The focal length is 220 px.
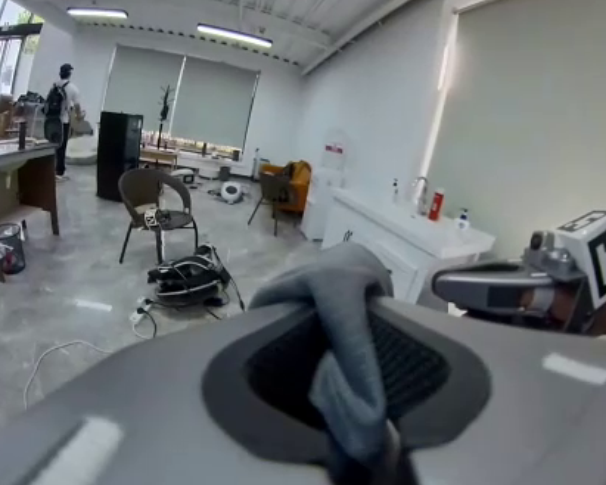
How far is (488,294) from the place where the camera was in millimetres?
151

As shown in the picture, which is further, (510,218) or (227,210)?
(227,210)

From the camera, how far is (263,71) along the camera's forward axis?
10.857 feet

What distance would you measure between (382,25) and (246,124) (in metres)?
2.87

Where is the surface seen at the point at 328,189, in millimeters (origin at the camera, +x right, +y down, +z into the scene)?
(273, -584, 2386)

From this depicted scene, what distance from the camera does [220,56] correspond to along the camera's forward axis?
10.058 ft

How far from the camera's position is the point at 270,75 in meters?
3.37

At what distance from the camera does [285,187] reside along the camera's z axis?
2433mm

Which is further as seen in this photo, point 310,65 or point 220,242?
point 310,65

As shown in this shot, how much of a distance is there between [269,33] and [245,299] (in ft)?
12.44

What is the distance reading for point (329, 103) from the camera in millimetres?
2847

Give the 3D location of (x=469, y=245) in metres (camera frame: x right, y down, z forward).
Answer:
(0.759, 0.046, 0.864)

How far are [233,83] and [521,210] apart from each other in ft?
14.45

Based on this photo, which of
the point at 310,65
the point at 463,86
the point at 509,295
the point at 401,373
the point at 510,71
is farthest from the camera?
the point at 310,65

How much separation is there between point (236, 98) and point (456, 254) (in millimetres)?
4180

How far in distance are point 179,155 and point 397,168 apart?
12.930 ft

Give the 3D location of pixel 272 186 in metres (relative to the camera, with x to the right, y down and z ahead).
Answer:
(-0.350, -0.608, 2.391)

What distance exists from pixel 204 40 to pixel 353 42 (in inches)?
107.65

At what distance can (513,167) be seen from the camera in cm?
86.6

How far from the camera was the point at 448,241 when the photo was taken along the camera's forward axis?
86.8 cm

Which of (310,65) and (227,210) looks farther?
(310,65)

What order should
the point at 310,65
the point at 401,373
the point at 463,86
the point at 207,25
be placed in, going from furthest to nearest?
the point at 310,65, the point at 207,25, the point at 463,86, the point at 401,373

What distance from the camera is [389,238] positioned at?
41.10 inches
